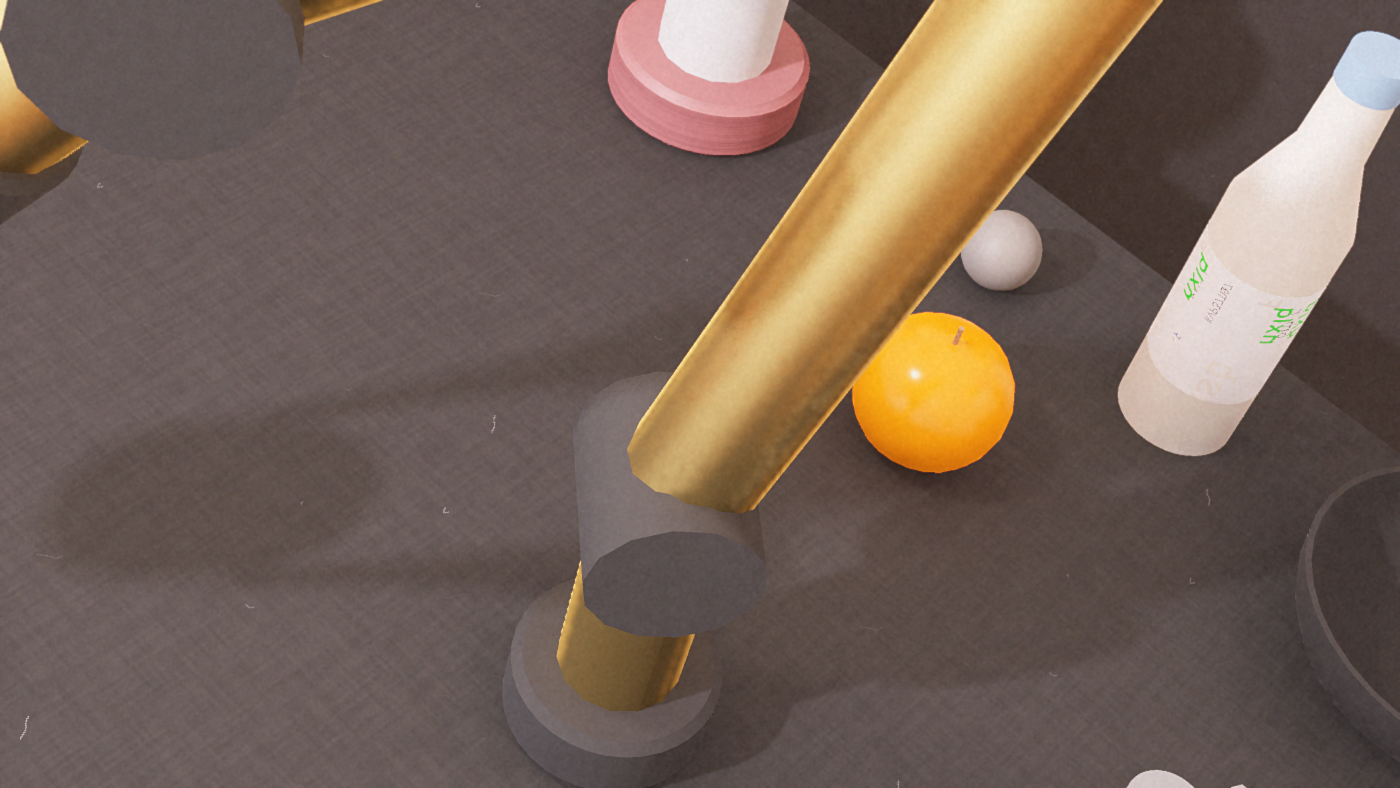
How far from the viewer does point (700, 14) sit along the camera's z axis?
1.00 m

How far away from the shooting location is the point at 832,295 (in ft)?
1.97

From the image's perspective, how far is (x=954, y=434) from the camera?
34.86 inches

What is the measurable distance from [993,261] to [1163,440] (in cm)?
12.2

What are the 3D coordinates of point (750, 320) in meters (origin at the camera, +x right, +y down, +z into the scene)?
(0.016, -0.023, 0.625)

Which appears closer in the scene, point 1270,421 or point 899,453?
point 899,453

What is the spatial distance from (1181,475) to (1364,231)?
49.9 centimetres

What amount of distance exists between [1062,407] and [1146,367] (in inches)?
1.81

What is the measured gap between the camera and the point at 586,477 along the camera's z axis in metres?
0.70

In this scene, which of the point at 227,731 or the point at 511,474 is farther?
the point at 511,474

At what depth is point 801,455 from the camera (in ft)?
3.02

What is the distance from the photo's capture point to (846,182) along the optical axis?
0.58 meters

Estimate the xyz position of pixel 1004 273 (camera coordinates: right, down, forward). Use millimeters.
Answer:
(153, -61, 995)

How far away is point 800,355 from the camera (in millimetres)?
619

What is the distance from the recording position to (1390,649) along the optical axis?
35.91 inches

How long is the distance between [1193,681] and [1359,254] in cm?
60.7

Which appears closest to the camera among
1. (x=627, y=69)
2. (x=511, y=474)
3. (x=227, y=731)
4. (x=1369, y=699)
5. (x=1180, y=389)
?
(x=227, y=731)
